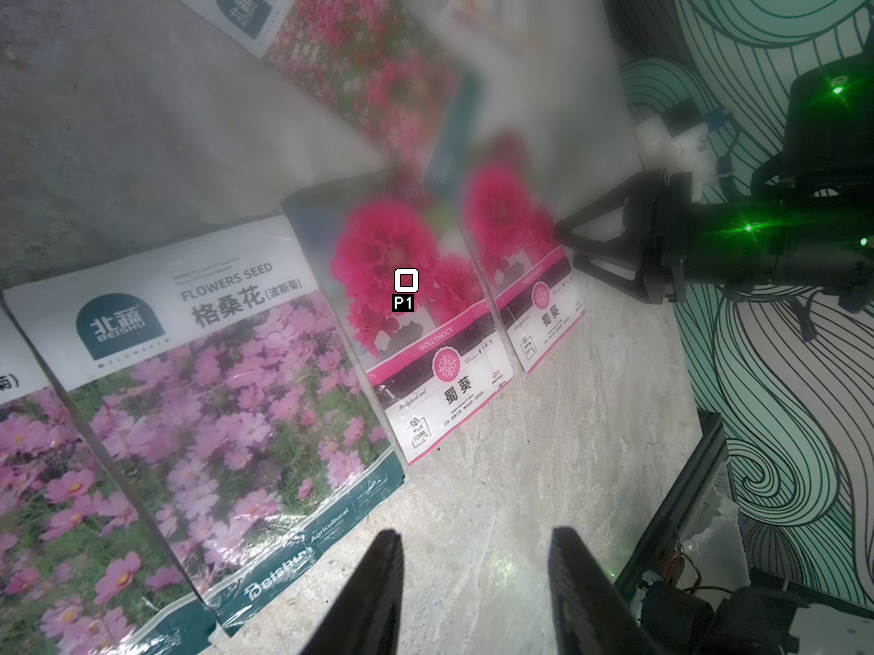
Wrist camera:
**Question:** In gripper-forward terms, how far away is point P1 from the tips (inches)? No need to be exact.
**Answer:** 7 inches

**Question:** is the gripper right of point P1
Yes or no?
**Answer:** yes

